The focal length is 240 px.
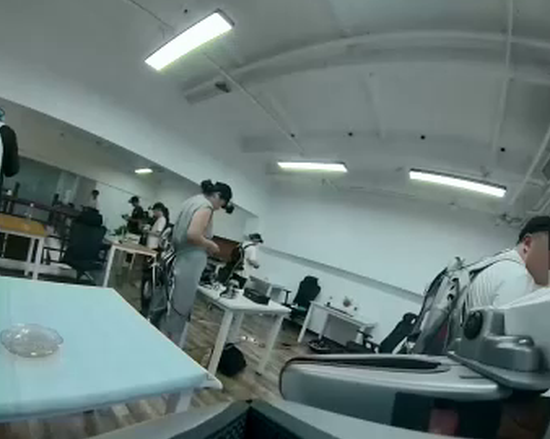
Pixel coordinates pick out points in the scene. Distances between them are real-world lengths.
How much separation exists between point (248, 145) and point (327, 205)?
1.984 m

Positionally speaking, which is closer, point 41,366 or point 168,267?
point 41,366

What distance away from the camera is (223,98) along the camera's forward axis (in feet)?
12.771

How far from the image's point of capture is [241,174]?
17.294 feet

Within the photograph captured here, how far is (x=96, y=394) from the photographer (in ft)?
1.151

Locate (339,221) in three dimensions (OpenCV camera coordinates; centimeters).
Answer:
(124.6, 2.5, 486.8)

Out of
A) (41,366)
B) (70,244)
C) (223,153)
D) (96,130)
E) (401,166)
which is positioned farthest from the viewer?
(223,153)

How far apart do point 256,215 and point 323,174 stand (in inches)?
68.76

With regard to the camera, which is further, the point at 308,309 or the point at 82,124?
the point at 308,309

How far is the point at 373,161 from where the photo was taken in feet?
13.211

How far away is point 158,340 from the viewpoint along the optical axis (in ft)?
2.368

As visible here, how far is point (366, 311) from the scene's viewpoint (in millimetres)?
4042

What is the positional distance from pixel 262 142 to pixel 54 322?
4748mm

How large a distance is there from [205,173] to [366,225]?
121.43 inches

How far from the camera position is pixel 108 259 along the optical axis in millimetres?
2920

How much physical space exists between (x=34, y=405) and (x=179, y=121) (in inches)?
171.97

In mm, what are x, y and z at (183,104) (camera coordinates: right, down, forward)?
(-1452, -1966, 3955)

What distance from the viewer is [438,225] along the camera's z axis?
12.894ft

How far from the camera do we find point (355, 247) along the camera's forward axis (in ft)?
14.911

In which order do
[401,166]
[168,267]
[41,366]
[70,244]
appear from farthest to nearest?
1. [401,166]
2. [70,244]
3. [168,267]
4. [41,366]

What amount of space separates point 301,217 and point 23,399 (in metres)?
5.215

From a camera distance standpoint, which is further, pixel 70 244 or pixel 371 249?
pixel 371 249

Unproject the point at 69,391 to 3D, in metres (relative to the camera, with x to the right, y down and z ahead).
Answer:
(-0.422, 0.329, 0.316)
